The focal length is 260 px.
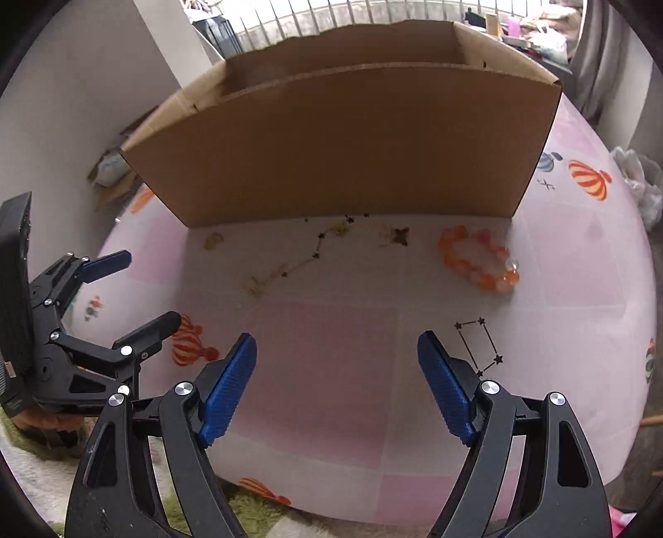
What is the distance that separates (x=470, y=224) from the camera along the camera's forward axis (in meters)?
0.16

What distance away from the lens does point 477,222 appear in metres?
0.16

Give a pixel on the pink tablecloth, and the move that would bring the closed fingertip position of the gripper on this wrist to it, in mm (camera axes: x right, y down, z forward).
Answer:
(331, 331), offset (-5, -2, 17)

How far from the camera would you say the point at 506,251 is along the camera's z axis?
0.14 meters

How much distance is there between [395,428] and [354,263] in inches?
4.10

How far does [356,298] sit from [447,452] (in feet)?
0.35

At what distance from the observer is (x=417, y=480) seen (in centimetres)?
9.3

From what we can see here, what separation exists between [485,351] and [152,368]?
9.57 inches

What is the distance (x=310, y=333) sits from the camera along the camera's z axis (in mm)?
149

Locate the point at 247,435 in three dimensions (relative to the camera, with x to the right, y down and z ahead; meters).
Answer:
(-0.054, 0.099, 0.122)

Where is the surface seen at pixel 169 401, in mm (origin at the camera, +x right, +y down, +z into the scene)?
(-54, 41, 60)

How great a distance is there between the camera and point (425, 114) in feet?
0.34

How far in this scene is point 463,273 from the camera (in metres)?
0.14

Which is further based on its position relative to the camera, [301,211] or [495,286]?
[301,211]

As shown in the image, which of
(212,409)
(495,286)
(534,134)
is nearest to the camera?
(212,409)

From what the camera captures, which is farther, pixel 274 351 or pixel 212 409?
pixel 274 351

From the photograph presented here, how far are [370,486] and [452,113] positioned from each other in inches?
7.68

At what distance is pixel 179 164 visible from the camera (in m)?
0.16

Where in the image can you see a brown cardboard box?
(343, 145)
